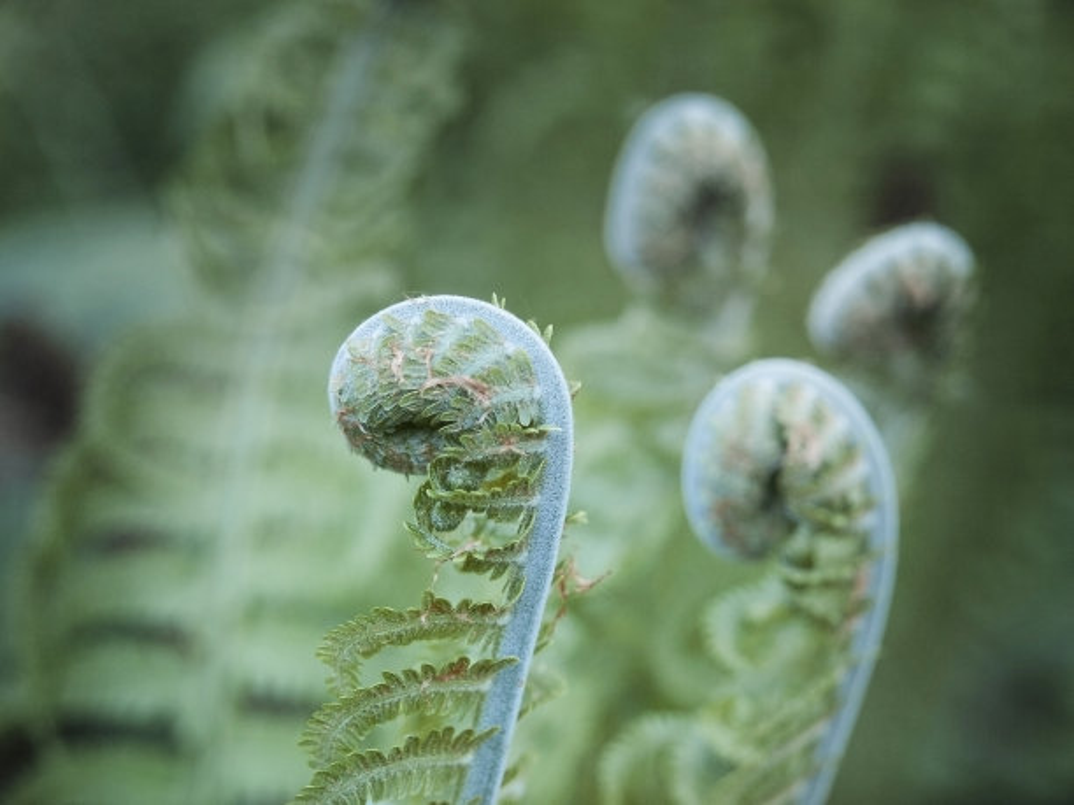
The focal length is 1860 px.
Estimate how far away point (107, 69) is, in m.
0.448
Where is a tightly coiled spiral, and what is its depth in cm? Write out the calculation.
Pixel: (690, 202)
Edge pixels: (681, 306), (699, 93)
Size in pixels = √((699 − 681)² + (306 − 93)²) = 214 px
Actual size ≈ 4.0 cm
Distance from the camera = focal length × actual size ÷ size in pixels = 1860 × 4.0 ÷ 214 = 34.8 cm
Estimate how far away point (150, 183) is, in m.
0.453
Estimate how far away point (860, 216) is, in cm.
42.2
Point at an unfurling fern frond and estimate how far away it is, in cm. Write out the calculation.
Pixel: (899, 327)
Edge pixels: (902, 225), (902, 481)
Size in pixels = 481 − 225 = 256 px
Actual size ≈ 4.6 cm
Distance from the camera = focal length × actual size ÷ size in pixels = 1860 × 4.6 ÷ 256 = 33.4 cm
